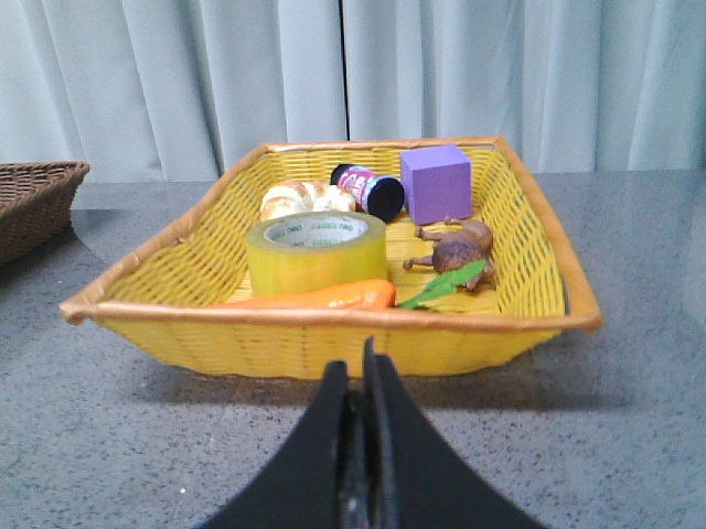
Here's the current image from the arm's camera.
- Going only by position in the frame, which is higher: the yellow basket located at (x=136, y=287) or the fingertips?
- the yellow basket located at (x=136, y=287)
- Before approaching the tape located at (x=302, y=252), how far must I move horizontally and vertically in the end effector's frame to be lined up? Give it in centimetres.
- 3.7 cm to the left, 6.2 cm down
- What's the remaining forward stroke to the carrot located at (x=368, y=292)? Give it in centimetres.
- 21.2 cm
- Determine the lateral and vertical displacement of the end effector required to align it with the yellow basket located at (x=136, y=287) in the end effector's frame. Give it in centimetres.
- 14.1 cm to the left, 7.3 cm down
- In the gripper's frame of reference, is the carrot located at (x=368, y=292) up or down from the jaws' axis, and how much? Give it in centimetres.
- 7.3 cm down
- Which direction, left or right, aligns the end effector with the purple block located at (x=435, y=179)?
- right
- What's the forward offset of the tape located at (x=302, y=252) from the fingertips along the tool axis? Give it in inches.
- 10.0 in
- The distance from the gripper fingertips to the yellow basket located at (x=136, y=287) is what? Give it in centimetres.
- 27.1 cm
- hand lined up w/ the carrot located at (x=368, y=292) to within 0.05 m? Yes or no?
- no
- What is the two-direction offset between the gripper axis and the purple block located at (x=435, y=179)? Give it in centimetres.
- 7.7 cm to the right, 4.8 cm down
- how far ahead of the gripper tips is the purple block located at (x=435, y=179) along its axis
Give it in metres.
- 0.423 m
